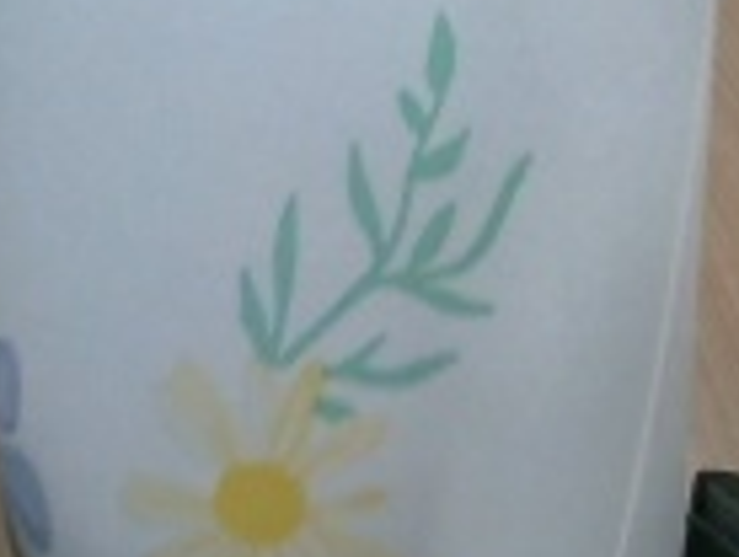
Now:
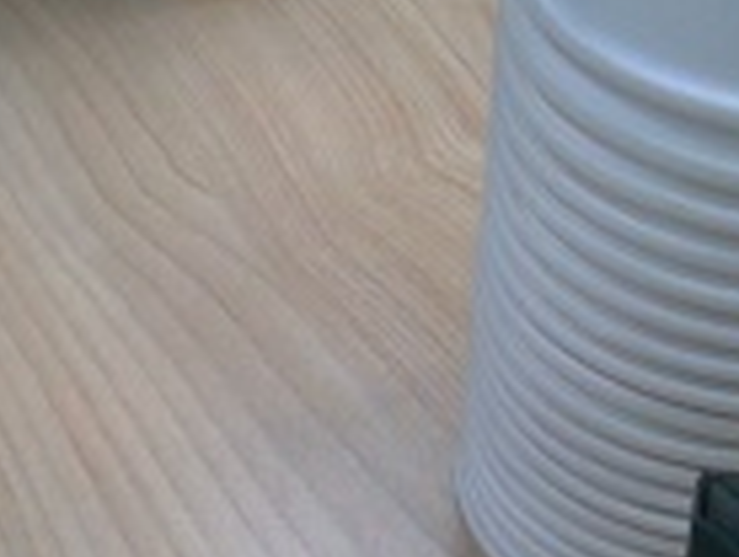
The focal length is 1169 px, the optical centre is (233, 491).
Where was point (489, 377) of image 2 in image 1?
out of view
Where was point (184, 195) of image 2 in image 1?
hidden
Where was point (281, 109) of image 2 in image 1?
out of view
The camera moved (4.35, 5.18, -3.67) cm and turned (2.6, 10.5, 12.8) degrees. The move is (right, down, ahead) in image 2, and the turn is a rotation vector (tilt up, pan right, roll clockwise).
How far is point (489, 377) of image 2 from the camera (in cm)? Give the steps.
Same point in image 1: out of view, so can't triangulate
Depth ≈ 17.8 cm
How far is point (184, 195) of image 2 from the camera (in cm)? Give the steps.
Same point in image 1: hidden, so can't triangulate
Depth ≈ 27.0 cm
